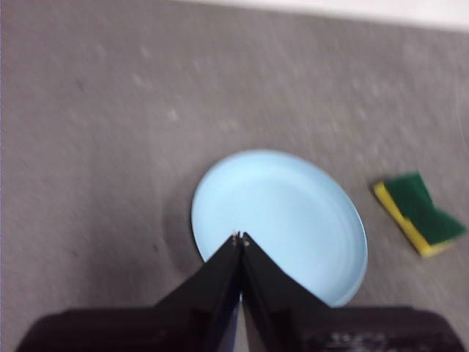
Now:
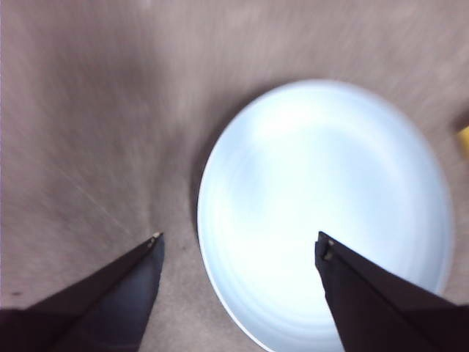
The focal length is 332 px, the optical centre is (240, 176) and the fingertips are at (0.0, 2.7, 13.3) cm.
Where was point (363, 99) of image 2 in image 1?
[301, 163]
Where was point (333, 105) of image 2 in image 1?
[282, 166]
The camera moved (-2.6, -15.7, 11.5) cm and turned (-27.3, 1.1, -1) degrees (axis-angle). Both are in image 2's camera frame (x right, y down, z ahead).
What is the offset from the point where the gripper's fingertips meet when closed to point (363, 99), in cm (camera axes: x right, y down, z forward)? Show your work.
Match in image 1: (301, 163)
Lens distortion: small
Without the rotation = (301, 163) rotated by (27.3, -1.1, 1) degrees = (305, -10)
Disparity in y = -10 − 99 = -109 px
Pixels from centre = -10 − 176 = -186 px
Depth = (focal length × move down − pixels from centre × move ahead) ÷ disparity = (332 × (-15.7) − (-186) × 11.5) ÷ (-109) = (-5212.4 − (-2139)) ÷ (-109) = -3073.4 ÷ (-109) = 28.2 cm
Right of the camera = (x − centre x) × depth ÷ focal length = (363 − 240) × 28.2 ÷ 332 = 10.4 cm
Down from the camera = (y − centre y) × depth ÷ focal length = (99 − 176) × 28.2 ÷ 332 = -6.5 cm
Offset = (right, down, depth) − fingertips = (10.4, -6.5, 28.2) − (0.0, 2.7, 13.3) = (10.4, -9.2, 14.9) cm
Between the fingers? no
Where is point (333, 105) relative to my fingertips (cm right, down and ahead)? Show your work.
Match in image 1: (282, 166)
Lens distortion: small
Without the rotation = (282, 166) rotated by (27.3, -1.1, 1) degrees = (283, -7)
Disparity in y = -7 − 105 = -112 px
Pixels from centre = -7 − 176 = -183 px
Depth = (focal length × move down − pixels from centre × move ahead) ÷ disparity = (332 × (-15.7) − (-183) × 11.5) ÷ (-112) = (-5212.4 − (-2104.5)) ÷ (-112) = -3107.9 ÷ (-112) = 27.7 cm
Right of the camera = (x − centre x) × depth ÷ focal length = (333 − 240) × 27.7 ÷ 332 = 7.8 cm
Down from the camera = (y − centre y) × depth ÷ focal length = (105 − 176) × 27.7 ÷ 332 = -5.9 cm
Offset = (right, down, depth) − fingertips = (7.8, -5.9, 27.7) − (0.0, 2.7, 13.3) = (7.8, -8.6, 14.4) cm
Between the fingers? no
